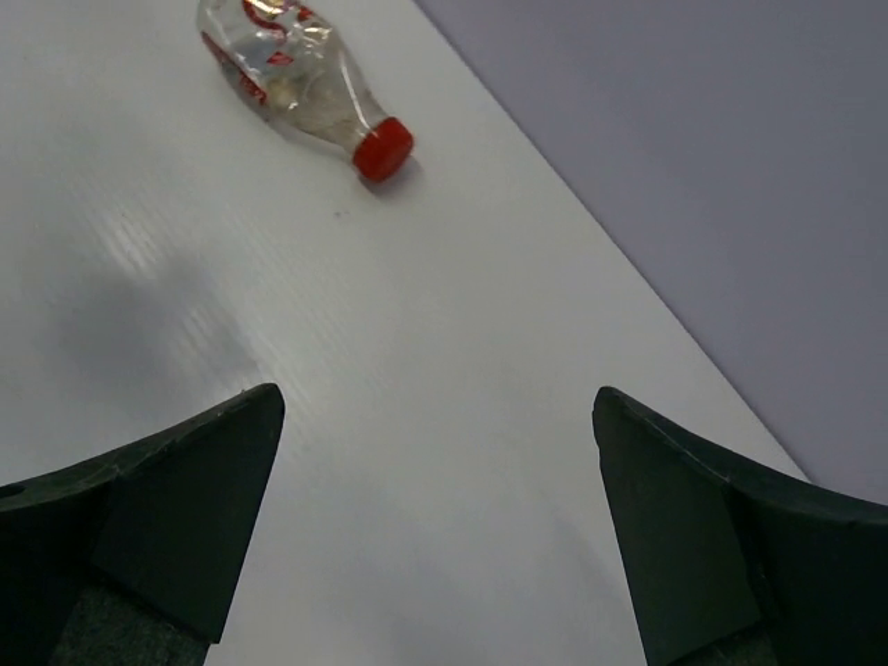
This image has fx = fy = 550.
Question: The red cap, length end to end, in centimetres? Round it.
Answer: That's around 4cm.

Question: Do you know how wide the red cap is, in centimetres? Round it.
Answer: Close to 3cm.

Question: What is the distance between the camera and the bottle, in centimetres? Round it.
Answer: Close to 33cm.

